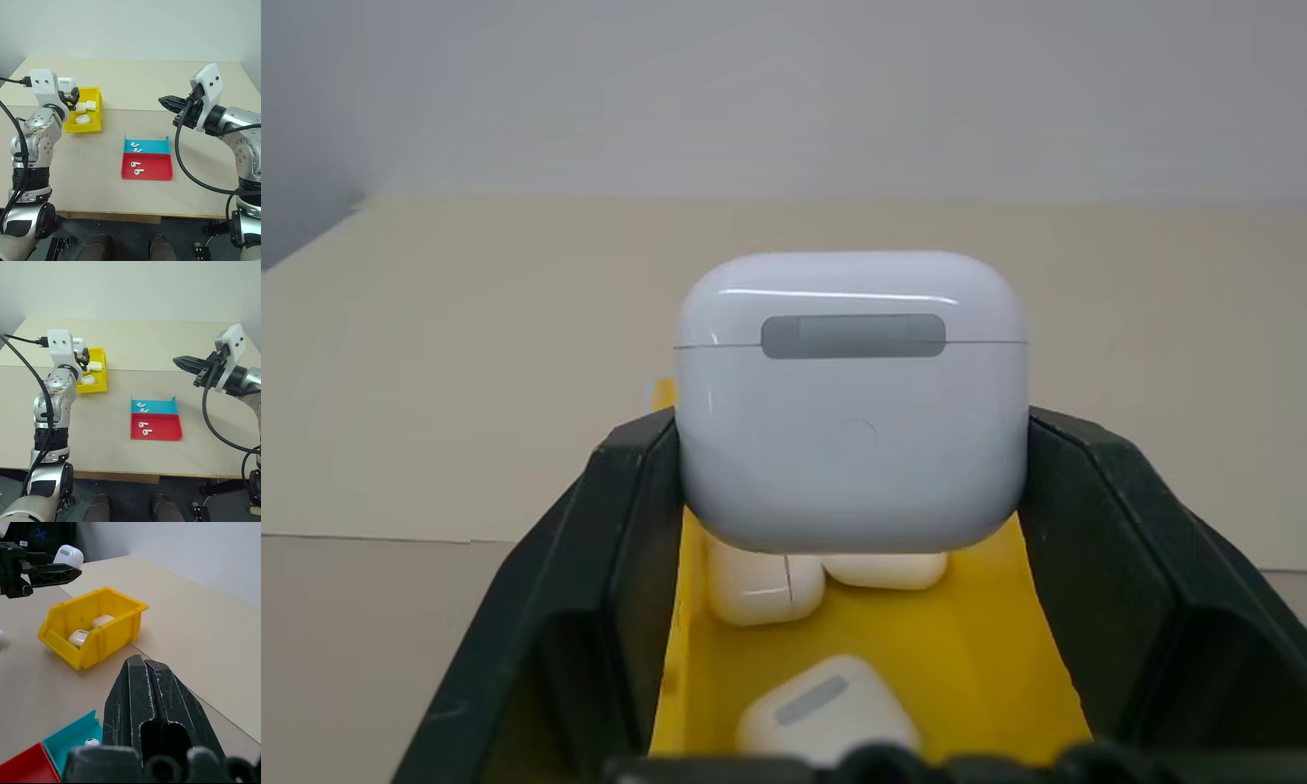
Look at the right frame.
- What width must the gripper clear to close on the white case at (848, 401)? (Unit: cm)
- It's about 4.8cm across.
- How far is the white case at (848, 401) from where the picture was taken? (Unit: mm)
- Its depth is about 85mm.
